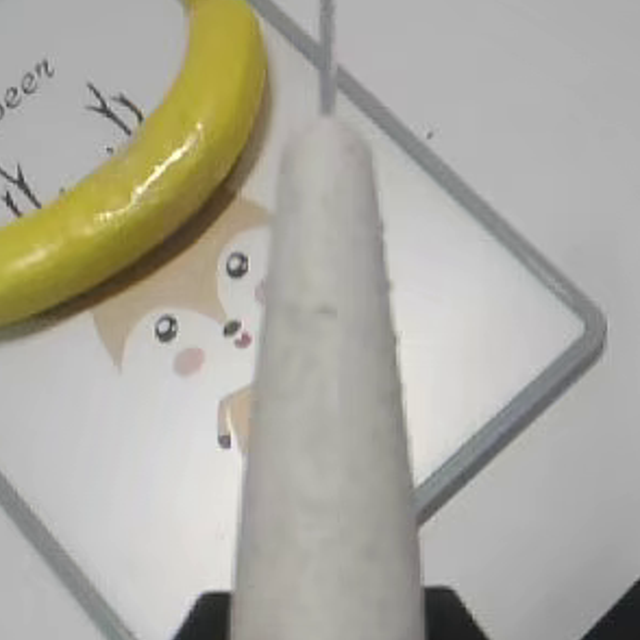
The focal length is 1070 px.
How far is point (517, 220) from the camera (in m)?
0.436
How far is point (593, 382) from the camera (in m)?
0.418
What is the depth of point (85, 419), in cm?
43.2
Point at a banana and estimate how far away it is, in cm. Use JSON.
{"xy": [68, 247], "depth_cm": 41.8}
